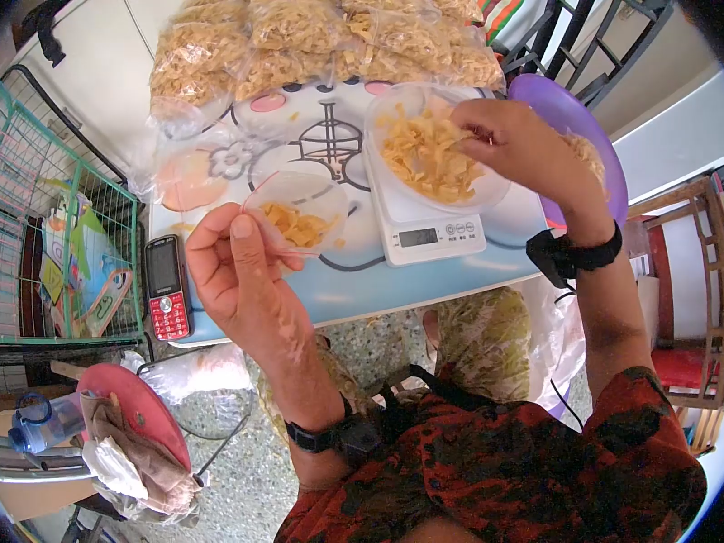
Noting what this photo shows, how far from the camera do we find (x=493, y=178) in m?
0.303

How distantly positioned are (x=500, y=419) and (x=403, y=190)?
0.899 feet

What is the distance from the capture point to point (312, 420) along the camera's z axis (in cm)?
23.0

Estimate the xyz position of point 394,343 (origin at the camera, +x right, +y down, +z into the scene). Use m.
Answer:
(0.099, 0.221, 0.835)

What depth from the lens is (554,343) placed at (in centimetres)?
36.5

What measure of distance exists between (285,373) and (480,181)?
292 millimetres

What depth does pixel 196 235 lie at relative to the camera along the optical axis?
0.165 m

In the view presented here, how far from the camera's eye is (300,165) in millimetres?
330

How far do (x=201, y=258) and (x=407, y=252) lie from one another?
0.218 meters

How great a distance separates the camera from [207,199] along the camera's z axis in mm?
302

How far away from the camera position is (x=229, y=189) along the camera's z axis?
310 millimetres

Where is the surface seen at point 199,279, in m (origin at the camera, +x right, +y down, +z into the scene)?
(-0.114, 0.005, 0.172)

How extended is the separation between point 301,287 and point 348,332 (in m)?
0.539

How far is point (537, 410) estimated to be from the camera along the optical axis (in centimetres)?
24.6

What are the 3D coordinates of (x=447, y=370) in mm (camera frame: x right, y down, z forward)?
(141, 162, 424)

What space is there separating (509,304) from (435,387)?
0.190m

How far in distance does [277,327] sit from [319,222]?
118mm

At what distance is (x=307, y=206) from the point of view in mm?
277
